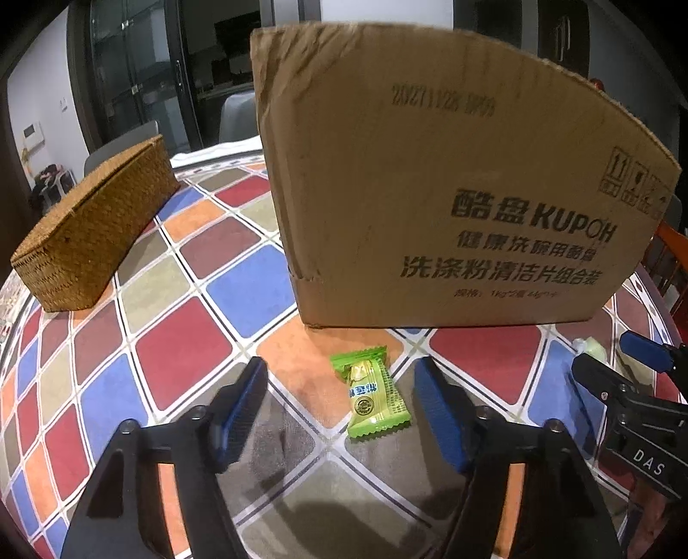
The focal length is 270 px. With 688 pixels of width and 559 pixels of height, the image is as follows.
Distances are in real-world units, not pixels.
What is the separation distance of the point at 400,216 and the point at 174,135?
1853 millimetres

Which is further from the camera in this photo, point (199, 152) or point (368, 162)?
point (199, 152)

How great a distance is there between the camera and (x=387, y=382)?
124 millimetres

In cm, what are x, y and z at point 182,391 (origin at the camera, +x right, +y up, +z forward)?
(-9.6, -6.0, 13.2)

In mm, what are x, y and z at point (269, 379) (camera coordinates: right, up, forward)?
(-40, -48, 139)

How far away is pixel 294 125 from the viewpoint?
6.8 centimetres

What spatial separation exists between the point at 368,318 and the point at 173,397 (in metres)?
0.128

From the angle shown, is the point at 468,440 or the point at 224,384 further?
the point at 224,384

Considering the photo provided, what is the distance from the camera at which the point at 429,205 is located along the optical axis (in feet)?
0.287

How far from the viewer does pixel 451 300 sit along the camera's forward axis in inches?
5.10

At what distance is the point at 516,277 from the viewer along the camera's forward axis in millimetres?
113

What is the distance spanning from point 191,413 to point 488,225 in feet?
0.417

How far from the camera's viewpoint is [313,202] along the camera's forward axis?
90 millimetres

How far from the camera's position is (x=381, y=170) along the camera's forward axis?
7.9 cm

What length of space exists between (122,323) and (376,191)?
0.723 feet

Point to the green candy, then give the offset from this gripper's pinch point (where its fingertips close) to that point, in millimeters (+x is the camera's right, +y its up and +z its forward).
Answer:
(375, 398), offset (17, -16, -12)

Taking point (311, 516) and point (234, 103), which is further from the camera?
point (234, 103)

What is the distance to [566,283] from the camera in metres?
0.112

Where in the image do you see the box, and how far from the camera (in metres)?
(452, 181), 0.079 metres
